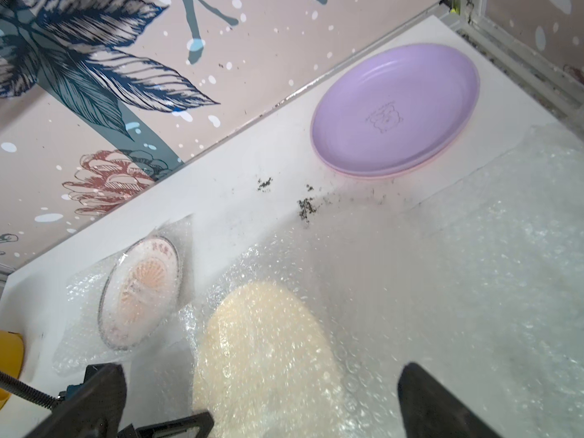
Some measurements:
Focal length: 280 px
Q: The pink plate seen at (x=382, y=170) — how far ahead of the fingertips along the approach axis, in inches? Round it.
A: 10 in
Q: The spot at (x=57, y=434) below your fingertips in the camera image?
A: yes
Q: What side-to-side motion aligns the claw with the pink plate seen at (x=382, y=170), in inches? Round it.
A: right: 5 in
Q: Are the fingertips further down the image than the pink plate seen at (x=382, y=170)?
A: yes
